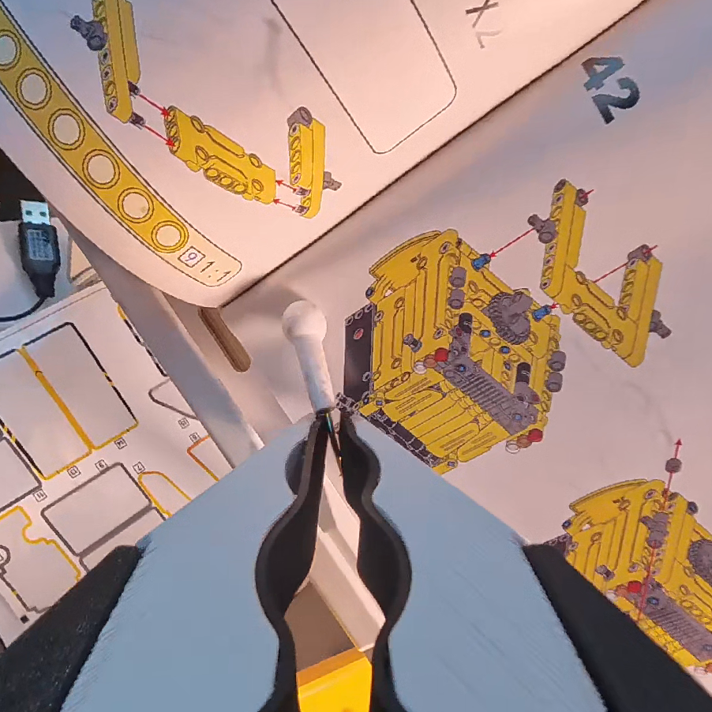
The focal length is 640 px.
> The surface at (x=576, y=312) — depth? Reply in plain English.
Looking through the camera, the surface at (x=576, y=312) is about 14.3 centimeters away.
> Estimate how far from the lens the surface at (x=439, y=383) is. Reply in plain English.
The camera is separated from the surface at (x=439, y=383) by 15.3 centimeters.
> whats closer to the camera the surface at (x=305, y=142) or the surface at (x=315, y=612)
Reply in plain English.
Of the two, the surface at (x=305, y=142) and the surface at (x=315, y=612), the one nearest the camera is the surface at (x=305, y=142).
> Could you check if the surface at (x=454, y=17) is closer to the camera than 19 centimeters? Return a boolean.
true
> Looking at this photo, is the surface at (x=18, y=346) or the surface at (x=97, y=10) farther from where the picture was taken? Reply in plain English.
Given the surface at (x=18, y=346) and the surface at (x=97, y=10), the farther one from the lens is the surface at (x=18, y=346).
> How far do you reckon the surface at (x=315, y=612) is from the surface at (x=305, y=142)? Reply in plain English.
Taking depth into account, the surface at (x=315, y=612) and the surface at (x=305, y=142) are 27.9 centimeters apart.
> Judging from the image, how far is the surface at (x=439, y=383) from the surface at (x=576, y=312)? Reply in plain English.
Measured in 3D, the distance from the surface at (x=439, y=383) to the surface at (x=576, y=312) is 3.3 centimeters.
